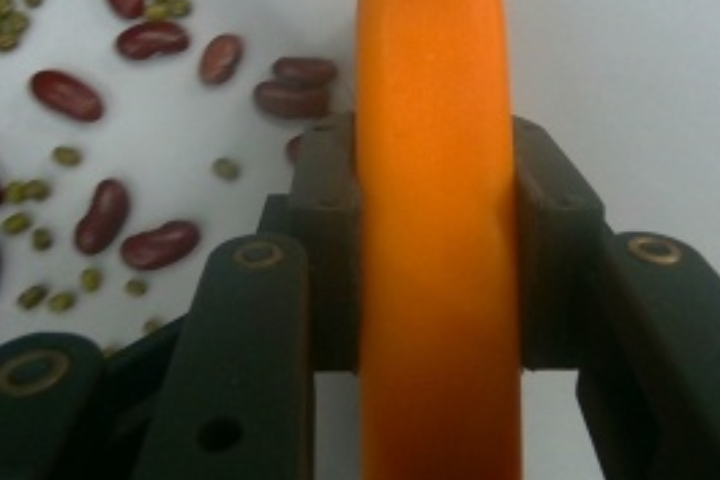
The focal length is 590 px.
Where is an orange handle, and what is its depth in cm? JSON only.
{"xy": [435, 113], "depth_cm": 8.0}
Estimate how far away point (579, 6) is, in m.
0.166
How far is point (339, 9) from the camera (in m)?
0.149
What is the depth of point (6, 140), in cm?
12.8
